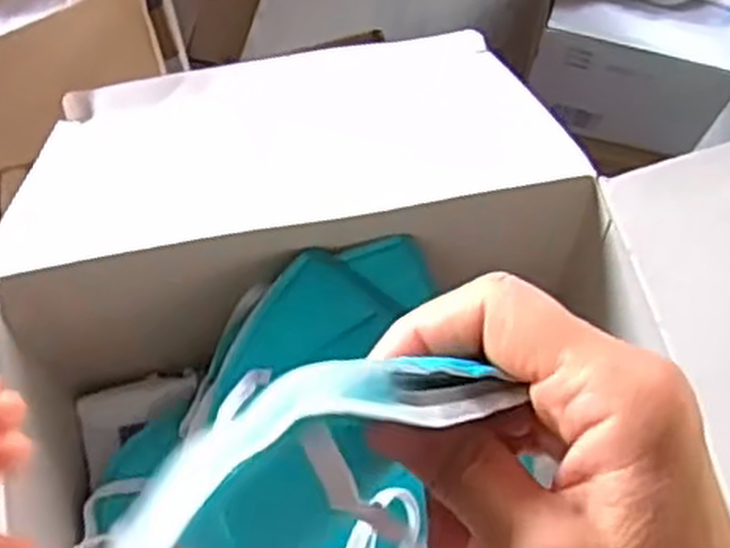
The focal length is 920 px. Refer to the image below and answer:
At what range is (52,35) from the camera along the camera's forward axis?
1.934 ft

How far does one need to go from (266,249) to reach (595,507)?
240 millimetres

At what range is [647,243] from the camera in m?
0.366

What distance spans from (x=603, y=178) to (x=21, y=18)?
401mm

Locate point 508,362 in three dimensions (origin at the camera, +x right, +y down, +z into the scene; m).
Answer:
(0.038, 0.023, 0.240)

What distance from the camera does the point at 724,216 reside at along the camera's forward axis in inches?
14.28

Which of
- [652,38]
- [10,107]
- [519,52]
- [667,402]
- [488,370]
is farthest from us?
[519,52]

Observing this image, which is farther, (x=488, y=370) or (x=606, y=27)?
(x=606, y=27)

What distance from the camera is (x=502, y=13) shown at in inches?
39.54

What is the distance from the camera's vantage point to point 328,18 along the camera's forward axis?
3.363 feet

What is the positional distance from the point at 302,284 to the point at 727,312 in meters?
0.178

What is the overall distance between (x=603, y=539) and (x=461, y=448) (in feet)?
0.136

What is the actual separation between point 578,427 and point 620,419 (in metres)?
0.012

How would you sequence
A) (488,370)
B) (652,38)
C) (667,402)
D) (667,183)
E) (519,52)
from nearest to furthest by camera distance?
(667,402)
(488,370)
(667,183)
(652,38)
(519,52)

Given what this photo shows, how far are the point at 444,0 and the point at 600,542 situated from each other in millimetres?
881

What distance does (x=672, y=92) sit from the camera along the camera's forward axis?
81.7 centimetres

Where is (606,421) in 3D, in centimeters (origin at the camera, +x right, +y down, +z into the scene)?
(5.9, 3.6, 22.4)

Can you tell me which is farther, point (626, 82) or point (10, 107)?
point (626, 82)

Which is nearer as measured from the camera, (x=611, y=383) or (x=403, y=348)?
(x=611, y=383)

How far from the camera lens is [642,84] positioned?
82.3 centimetres

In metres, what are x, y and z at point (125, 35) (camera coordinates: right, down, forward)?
(-0.157, -0.156, 0.595)

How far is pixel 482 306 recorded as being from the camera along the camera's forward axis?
24.2 cm

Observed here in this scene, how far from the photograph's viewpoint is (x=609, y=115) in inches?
33.86
